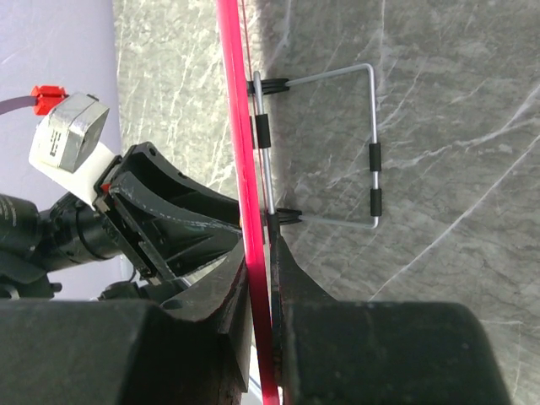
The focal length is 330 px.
Depth estimate for the surface at 359,16, please. Round it.
Answer:
Roughly 29 centimeters.
What is the Euclidean distance between the surface at 218,167 and the surface at 396,280? Round it.
Answer:
Roughly 29 centimeters.
depth of the surface at 105,280
Round it.
Answer:
Roughly 91 centimeters.
ok so the surface at 218,167 and the surface at 430,105, which one is further away from the camera in this shot
Answer:
The surface at 218,167.
What's the camera depth reading for the surface at 396,280? Round it.
Answer:
Roughly 32 centimeters.
need distance the surface at 430,105 to the surface at 418,26
Round it.
Answer:
Roughly 6 centimeters.
Find the distance between the surface at 180,277 and the surface at 105,280. Round it.
Answer:
Roughly 76 centimeters.
